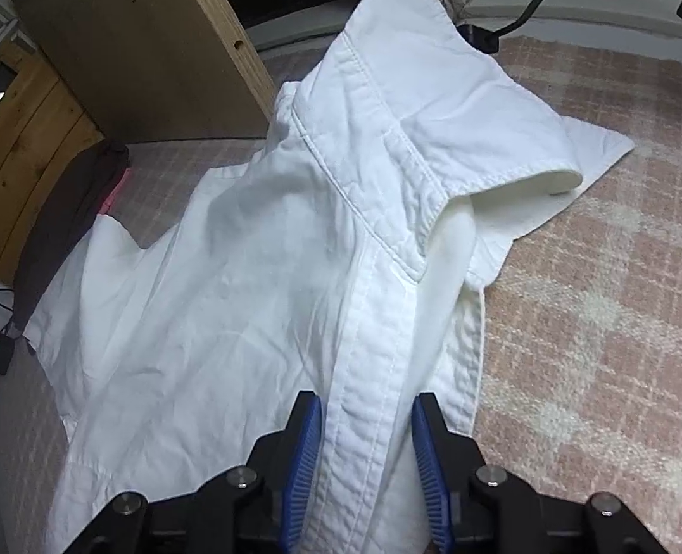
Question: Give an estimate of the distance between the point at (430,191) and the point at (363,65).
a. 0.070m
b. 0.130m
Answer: a.

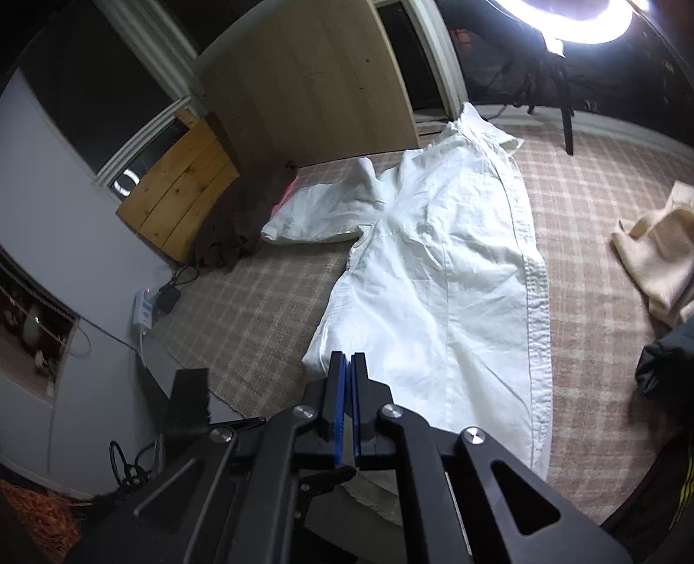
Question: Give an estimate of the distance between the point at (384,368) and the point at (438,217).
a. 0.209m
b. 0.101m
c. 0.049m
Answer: a.

